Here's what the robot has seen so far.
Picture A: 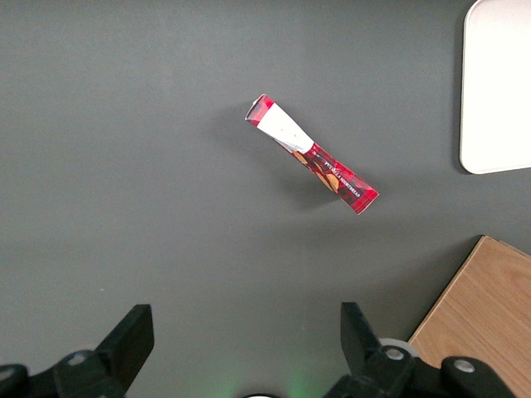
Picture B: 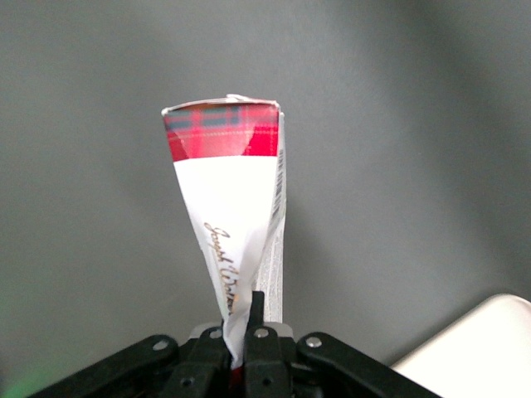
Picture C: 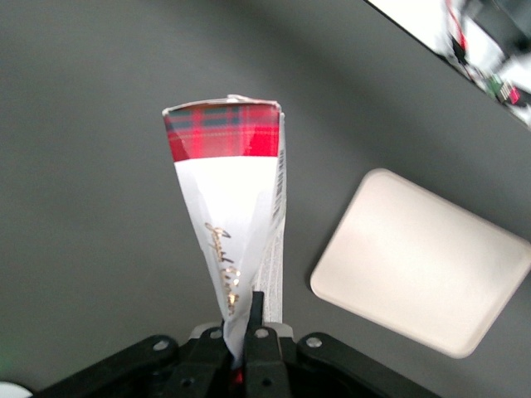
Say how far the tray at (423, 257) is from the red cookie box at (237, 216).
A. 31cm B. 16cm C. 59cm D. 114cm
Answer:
C
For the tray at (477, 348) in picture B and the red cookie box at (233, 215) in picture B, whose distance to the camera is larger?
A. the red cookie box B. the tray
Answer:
B
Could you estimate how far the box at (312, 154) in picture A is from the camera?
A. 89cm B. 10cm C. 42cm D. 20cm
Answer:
C
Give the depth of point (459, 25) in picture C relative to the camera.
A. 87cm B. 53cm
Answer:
B
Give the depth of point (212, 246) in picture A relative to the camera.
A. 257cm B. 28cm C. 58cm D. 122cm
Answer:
C
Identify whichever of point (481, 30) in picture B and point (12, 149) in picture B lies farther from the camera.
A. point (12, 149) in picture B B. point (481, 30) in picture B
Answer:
A
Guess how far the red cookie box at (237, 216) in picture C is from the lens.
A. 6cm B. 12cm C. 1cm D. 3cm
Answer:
B
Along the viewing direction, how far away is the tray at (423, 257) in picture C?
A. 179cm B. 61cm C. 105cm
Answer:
B
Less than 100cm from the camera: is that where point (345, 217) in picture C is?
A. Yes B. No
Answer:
A
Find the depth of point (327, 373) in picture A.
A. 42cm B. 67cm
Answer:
B
